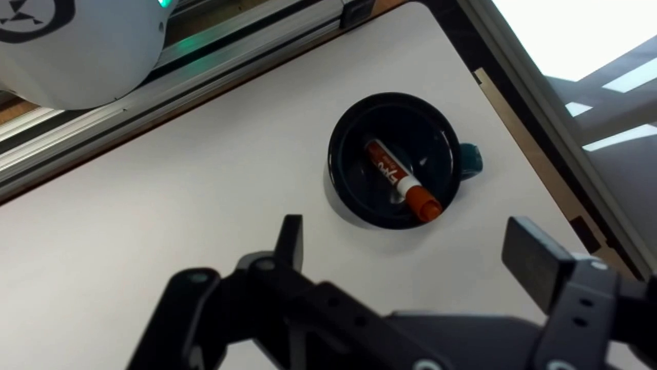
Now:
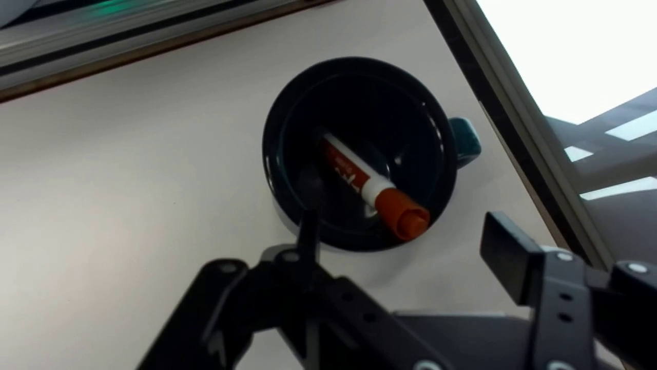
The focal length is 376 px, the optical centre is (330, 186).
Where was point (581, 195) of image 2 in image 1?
[583, 147]
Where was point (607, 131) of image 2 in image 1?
[604, 85]
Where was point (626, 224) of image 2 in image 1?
[628, 169]
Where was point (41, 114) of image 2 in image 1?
[161, 145]
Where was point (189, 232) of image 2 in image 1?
[280, 219]
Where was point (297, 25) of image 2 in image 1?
[336, 49]
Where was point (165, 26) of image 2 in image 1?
[241, 67]
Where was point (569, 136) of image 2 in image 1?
[569, 93]
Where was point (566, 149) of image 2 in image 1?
[567, 105]
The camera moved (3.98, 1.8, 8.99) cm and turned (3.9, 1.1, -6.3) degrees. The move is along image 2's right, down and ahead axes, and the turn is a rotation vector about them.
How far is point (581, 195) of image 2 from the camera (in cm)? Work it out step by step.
Match in image 1: (583, 147)
Lens distortion: small
With the camera's turn undone = (583, 147) rotated by (-3.9, -1.1, 6.3) degrees = (573, 200)
Parallax in x = 573 - 581 = -8 px, too small to triangulate
Estimated depth ≈ 108.8 cm
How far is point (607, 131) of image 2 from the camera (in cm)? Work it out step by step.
Match in image 1: (604, 85)
Lens distortion: small
With the camera's turn undone = (604, 85) rotated by (-3.9, -1.1, 6.3) degrees = (597, 142)
Parallax in y = 142 - 131 = 11 px
Pixels from centre = 142 - 186 = -44 px
Depth = (focal length · move down - pixels from centre · move ahead) / parallax = (376 · 1.8 - (-44) · 8.99) / 11 = (676.8 - (-395.56)) / 11 = 1072.36 / 11 = 97.5 cm
